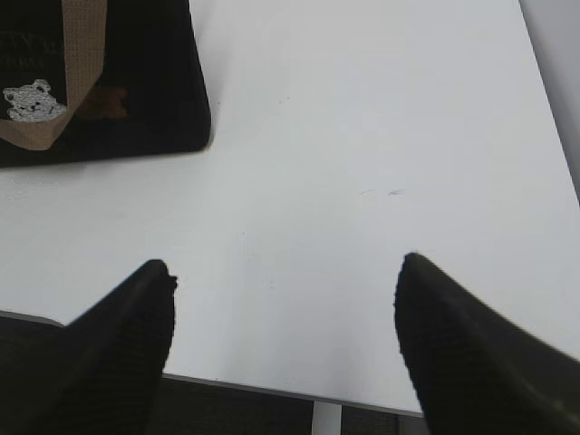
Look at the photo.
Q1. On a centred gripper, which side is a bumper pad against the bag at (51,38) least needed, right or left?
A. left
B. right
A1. B

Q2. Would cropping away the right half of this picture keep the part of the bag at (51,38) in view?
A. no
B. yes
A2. B

